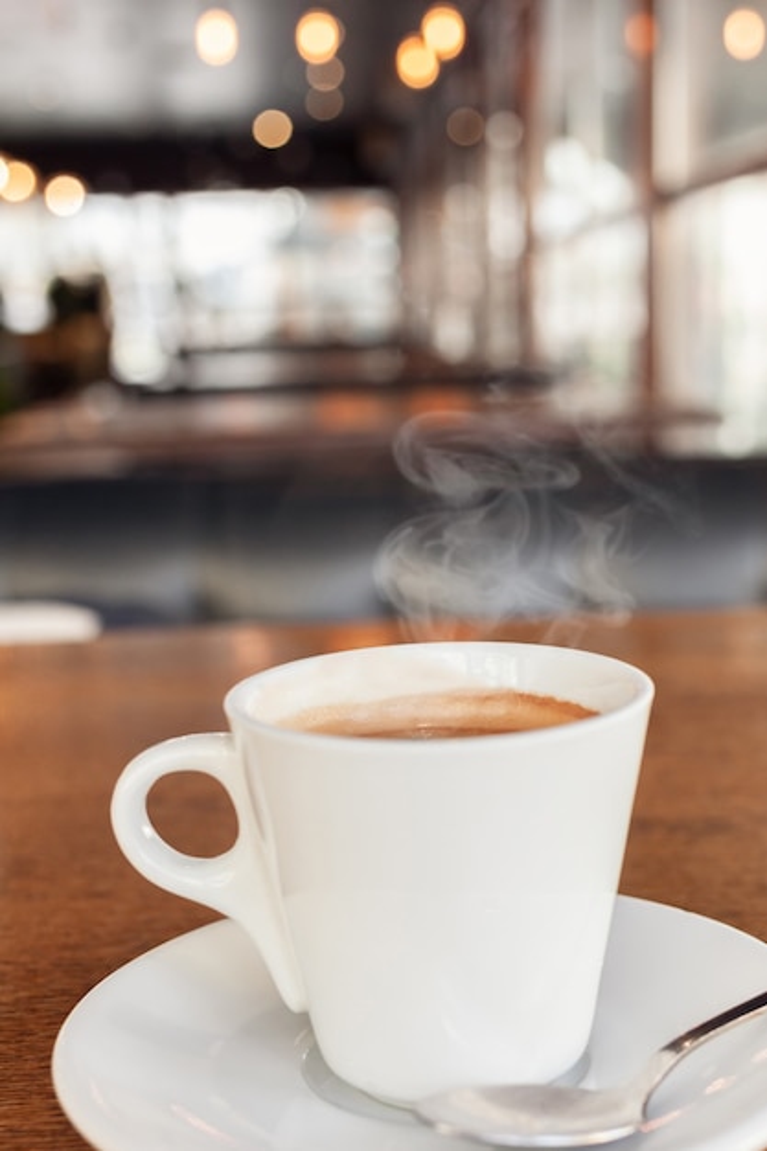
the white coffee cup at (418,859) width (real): 9 cm
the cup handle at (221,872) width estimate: 2 cm
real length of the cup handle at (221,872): 6 cm
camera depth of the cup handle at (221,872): 45 cm
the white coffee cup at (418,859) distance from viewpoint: 41 cm
